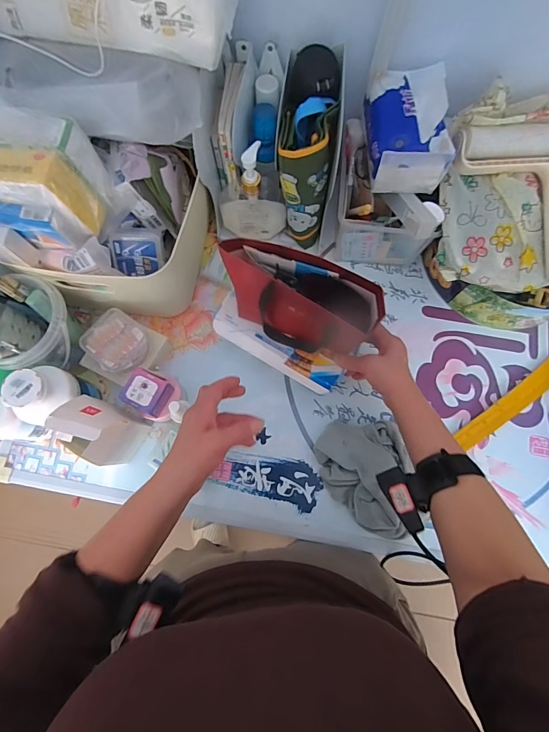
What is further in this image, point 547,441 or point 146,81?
point 547,441

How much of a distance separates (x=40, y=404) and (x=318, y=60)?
528mm

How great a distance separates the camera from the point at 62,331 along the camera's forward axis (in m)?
0.438

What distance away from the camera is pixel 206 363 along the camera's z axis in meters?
0.558

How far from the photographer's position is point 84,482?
0.517m

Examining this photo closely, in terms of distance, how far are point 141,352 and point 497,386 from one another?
1.717 feet

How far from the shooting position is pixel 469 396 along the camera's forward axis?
55.2cm

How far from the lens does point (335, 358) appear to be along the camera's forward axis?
1.573 ft

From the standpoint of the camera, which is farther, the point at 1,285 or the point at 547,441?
the point at 547,441

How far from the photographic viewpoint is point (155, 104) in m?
0.396

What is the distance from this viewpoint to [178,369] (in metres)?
0.556

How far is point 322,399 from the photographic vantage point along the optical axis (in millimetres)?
546

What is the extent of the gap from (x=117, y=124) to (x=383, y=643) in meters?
0.530

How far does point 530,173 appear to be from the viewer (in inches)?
19.42

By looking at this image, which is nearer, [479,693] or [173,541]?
[479,693]

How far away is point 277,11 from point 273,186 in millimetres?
199

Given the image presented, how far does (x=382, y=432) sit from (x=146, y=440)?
334 mm

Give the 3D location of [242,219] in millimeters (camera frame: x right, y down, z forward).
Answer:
(-50, -227, 569)

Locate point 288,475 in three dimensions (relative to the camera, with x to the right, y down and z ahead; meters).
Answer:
(0.020, 0.157, 0.522)

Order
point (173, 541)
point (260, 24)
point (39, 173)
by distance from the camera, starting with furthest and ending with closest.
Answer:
1. point (173, 541)
2. point (260, 24)
3. point (39, 173)

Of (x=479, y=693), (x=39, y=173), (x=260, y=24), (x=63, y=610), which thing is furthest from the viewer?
(x=260, y=24)

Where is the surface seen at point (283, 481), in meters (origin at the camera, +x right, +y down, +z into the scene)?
(0.013, 0.164, 0.519)

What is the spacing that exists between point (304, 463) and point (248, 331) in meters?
0.204
